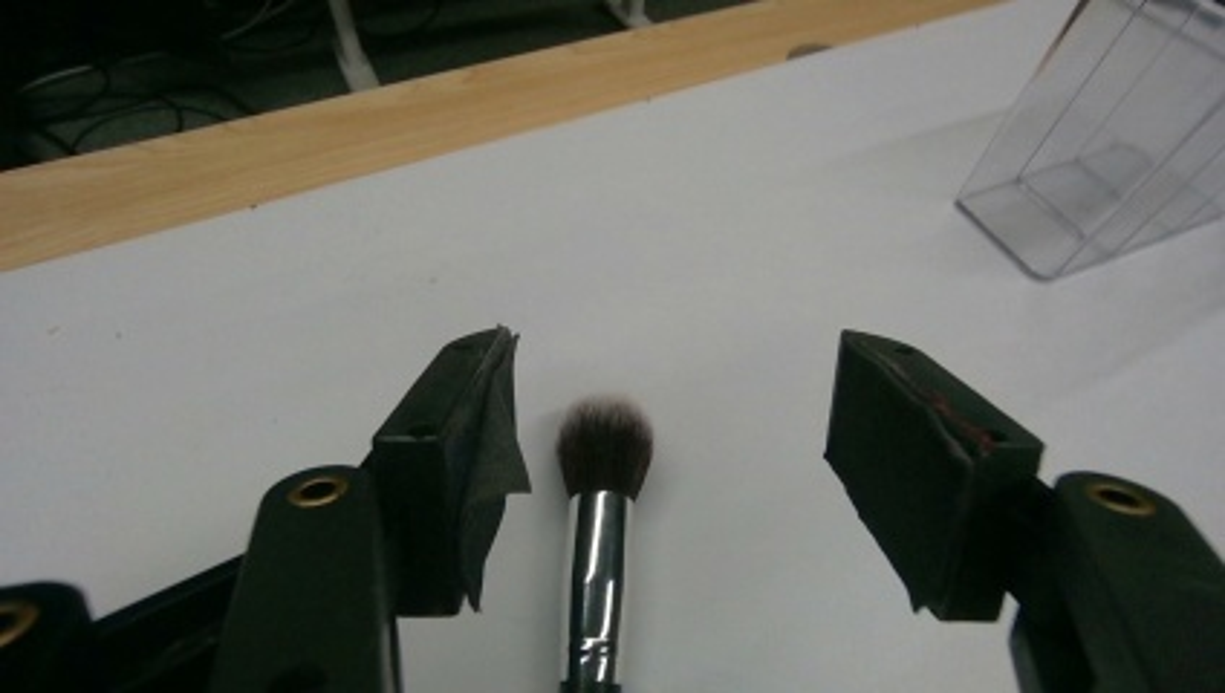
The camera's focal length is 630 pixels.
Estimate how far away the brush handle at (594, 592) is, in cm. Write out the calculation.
Actual size ≈ 1.5 cm
Opposite edges: (567, 590), (621, 594)
Size in pixels = √((621 - 567)² + (594 - 590)²) = 54 px
Distance from the camera = focal length · actual size / size in pixels = 630 · 1.5 / 54 = 17.5 cm
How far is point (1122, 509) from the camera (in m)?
0.064
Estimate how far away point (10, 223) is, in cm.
28.5
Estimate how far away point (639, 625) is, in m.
0.185
